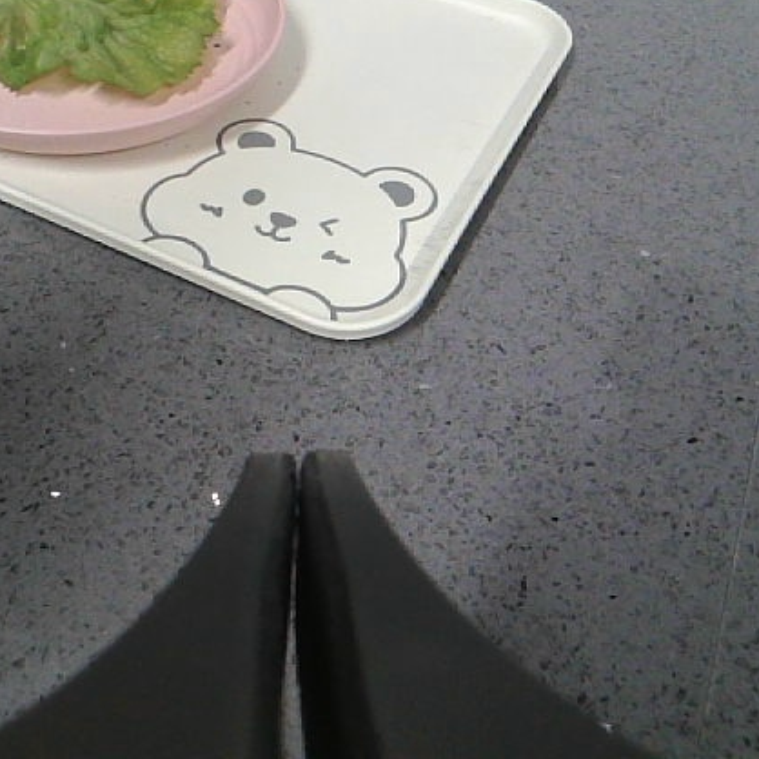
the depth at the bear drawing, in cm?
Answer: 38.2
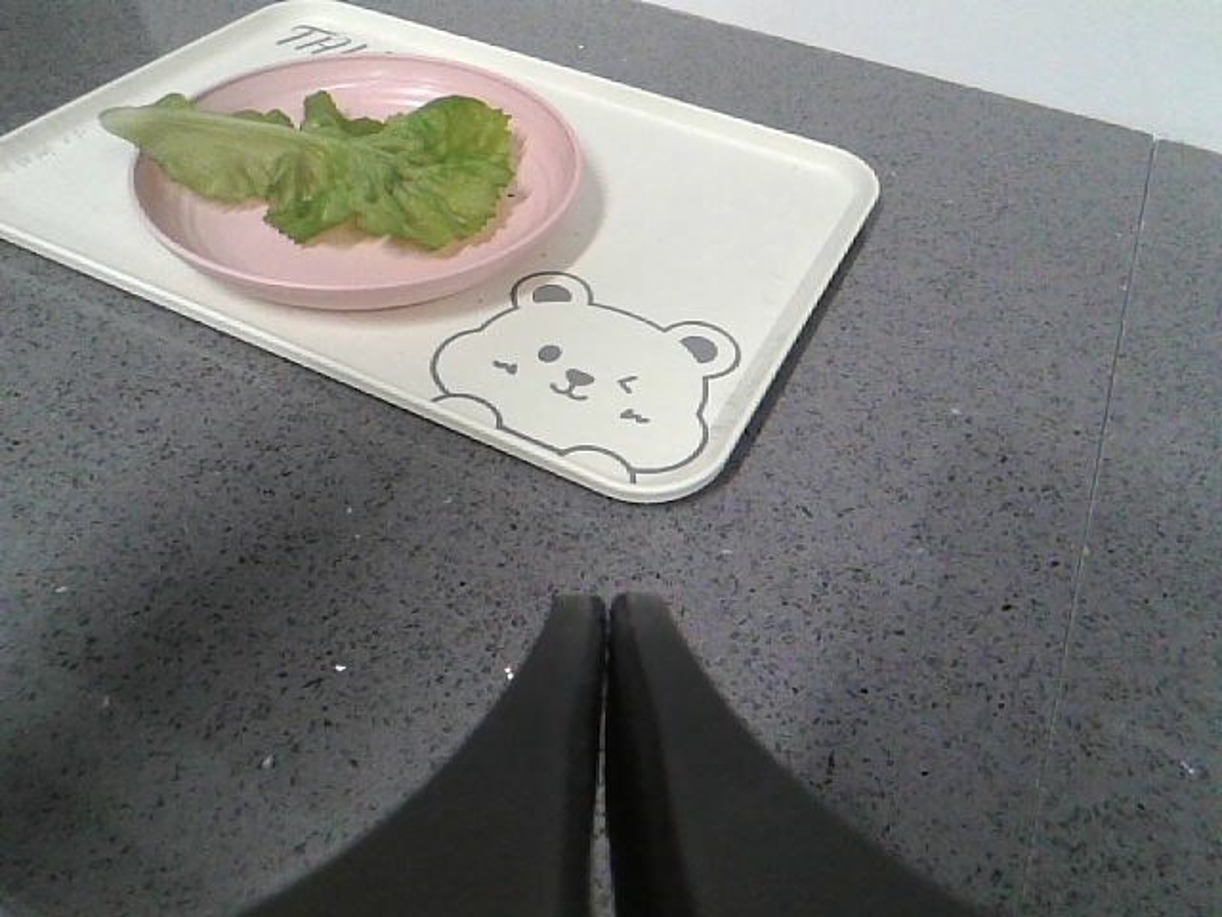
the depth at the plate, in cm?
Answer: 41.2
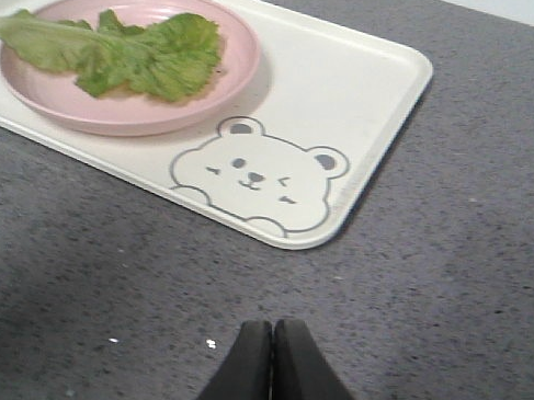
the depth at the plate, in cm?
Answer: 40.5
